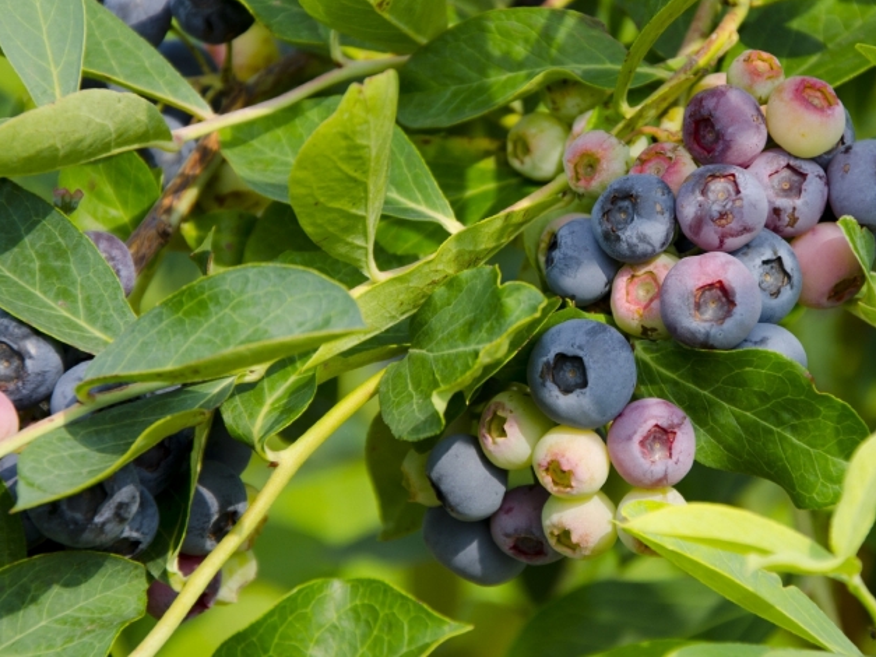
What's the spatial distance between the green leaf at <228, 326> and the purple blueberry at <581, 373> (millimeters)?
roughly 50 millimeters
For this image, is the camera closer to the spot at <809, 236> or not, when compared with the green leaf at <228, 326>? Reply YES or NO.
NO
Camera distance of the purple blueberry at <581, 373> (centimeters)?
roughly 24.3 centimeters
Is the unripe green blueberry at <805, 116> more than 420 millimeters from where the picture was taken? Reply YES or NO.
NO
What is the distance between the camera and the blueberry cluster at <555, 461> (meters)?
roughly 0.251 meters
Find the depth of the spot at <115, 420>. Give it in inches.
roughly 9.3 inches
